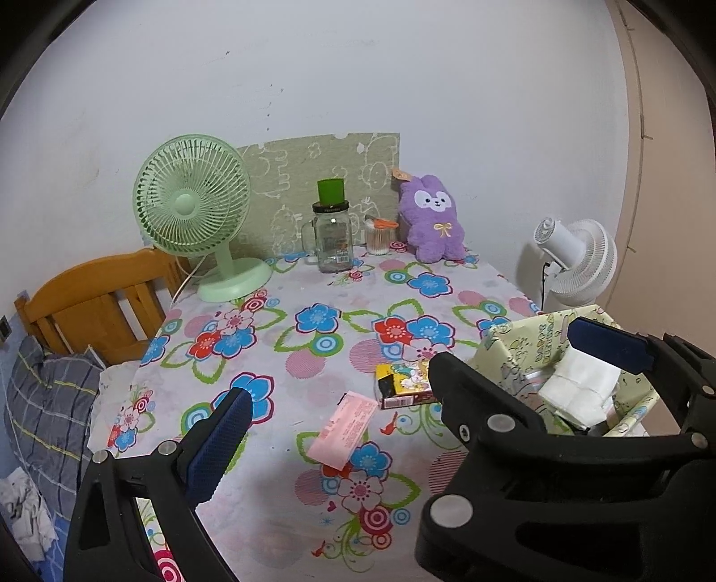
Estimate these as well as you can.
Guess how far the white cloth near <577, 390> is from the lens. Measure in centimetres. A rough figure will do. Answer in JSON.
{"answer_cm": 20}

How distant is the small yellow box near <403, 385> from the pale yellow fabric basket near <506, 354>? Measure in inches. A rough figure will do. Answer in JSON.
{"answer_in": 5}

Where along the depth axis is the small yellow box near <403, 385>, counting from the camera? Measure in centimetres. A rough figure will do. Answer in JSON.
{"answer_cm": 28}

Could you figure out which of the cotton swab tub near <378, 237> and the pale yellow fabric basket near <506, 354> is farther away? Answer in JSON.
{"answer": "cotton swab tub"}

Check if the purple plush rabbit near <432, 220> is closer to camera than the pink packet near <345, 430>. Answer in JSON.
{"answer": false}

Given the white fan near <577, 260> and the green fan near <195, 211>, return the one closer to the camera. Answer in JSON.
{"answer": "green fan"}

